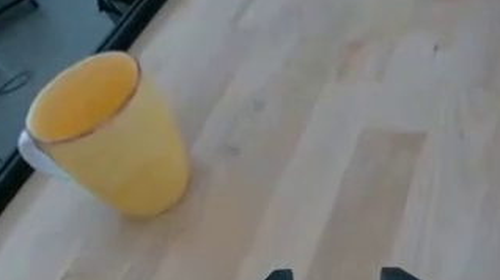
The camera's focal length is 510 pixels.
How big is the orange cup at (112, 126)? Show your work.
Real size ≈ 11.3 cm
Endpoints: (40, 90), (188, 165)
Size in pixels = √((188 − 40)² + (165 − 90)²) = 166 px
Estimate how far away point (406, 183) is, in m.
0.34
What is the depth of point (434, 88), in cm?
38.8
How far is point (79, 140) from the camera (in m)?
0.31
